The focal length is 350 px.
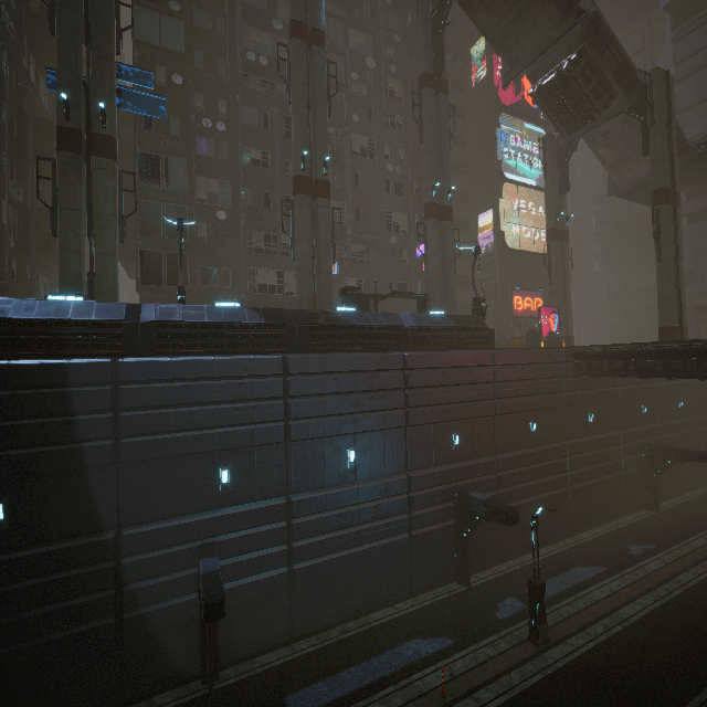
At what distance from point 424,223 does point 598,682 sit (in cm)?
2379

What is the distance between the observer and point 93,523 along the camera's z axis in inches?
473

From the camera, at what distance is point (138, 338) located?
42.8ft

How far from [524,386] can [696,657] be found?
12.6 metres

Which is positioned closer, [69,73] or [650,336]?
[69,73]

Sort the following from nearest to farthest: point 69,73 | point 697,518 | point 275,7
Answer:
point 69,73
point 697,518
point 275,7

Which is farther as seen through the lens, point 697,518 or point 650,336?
point 650,336

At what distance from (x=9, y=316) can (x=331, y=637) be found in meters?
17.1

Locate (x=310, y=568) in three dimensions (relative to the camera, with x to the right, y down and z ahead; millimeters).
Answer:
(-1806, 9122, 15008)

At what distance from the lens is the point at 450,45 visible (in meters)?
37.2

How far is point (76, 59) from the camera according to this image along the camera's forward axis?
15.7 meters

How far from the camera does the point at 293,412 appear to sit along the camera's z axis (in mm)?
14922

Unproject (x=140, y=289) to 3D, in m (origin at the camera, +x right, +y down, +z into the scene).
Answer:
(-12.70, -3.79, 21.11)

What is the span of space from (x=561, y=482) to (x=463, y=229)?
86.7ft

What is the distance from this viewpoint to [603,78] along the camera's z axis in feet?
78.6

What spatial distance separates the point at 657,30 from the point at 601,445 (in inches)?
2446

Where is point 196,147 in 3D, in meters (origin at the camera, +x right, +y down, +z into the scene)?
(-10.77, -14.10, 24.19)

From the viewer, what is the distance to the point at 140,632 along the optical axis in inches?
485

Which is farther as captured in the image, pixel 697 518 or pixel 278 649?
pixel 697 518

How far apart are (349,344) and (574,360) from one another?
1594 cm

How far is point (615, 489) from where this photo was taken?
981 inches

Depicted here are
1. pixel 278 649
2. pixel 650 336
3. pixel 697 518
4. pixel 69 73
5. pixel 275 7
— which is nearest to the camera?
pixel 278 649

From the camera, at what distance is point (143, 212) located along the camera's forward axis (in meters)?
21.4
